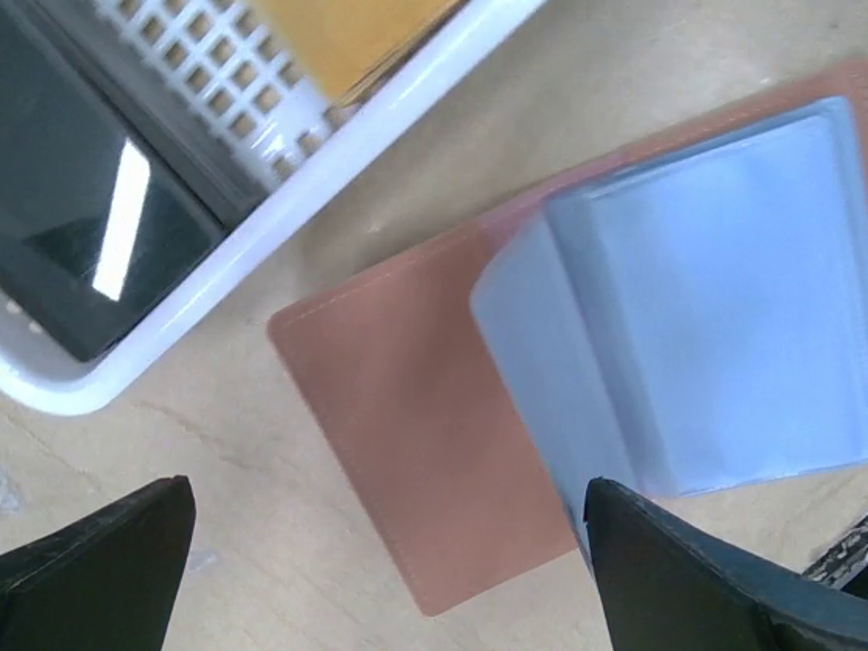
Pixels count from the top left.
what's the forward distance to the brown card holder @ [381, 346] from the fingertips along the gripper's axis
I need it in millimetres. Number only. 38
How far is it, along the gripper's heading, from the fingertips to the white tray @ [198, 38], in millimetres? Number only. 90
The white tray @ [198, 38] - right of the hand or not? no
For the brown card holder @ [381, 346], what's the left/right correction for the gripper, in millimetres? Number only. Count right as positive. -2
